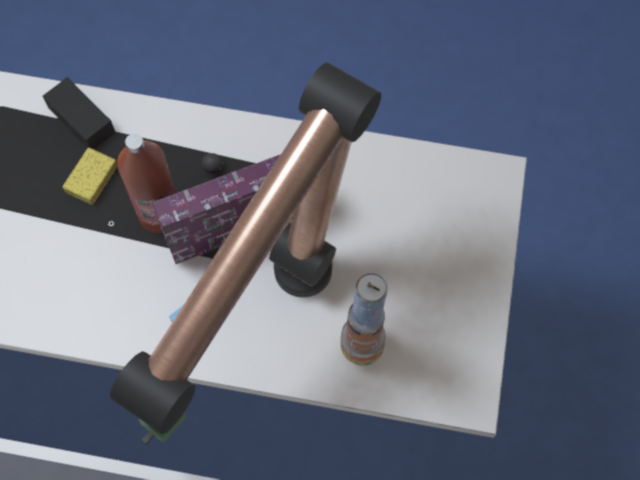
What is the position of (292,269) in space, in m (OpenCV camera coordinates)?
(-0.052, 0.056, 1.813)

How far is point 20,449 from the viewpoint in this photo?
1545mm

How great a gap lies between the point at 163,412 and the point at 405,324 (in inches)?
24.24

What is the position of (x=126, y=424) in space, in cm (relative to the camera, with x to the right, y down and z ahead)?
(-54.2, 51.6, 267.7)

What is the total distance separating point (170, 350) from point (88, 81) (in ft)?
6.108

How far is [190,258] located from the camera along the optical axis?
1.930m

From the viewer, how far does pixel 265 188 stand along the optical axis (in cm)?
146.4

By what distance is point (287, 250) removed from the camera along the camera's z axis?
70.95 inches

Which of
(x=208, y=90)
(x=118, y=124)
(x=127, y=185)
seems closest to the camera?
(x=127, y=185)

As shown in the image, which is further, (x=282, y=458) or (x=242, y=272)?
(x=282, y=458)

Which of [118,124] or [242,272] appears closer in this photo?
[242,272]

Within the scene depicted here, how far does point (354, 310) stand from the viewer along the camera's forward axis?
5.396 feet

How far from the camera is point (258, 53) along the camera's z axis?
3.145 metres

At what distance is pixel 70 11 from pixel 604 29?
1786 mm

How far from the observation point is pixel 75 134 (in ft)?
6.634

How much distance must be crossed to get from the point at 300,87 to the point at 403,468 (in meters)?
1.250

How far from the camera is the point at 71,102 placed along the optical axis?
2.006 meters
